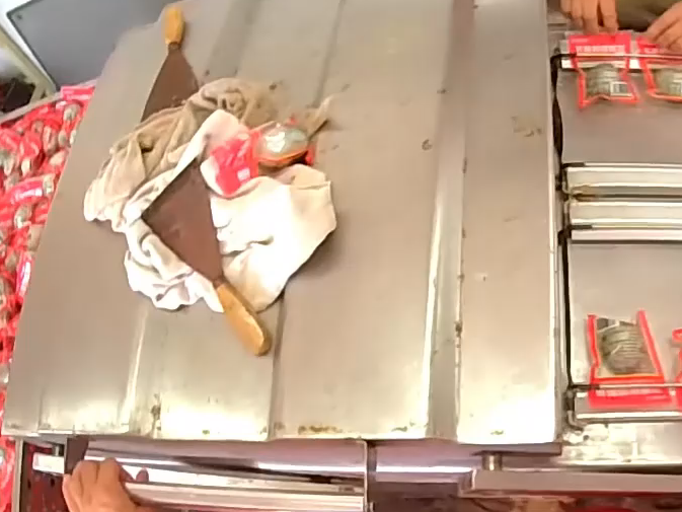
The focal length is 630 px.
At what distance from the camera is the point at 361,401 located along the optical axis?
557 millimetres

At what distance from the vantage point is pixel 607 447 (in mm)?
630

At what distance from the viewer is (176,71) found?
0.870 metres

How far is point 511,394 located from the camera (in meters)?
0.540

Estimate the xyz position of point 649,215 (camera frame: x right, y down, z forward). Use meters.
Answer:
(0.395, -0.062, 0.741)

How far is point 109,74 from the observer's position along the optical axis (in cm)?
97.8

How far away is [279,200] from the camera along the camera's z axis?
62.3cm

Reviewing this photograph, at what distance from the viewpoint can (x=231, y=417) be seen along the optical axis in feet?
2.058

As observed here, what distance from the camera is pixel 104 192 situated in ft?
2.369

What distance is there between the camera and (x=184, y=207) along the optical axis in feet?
2.265
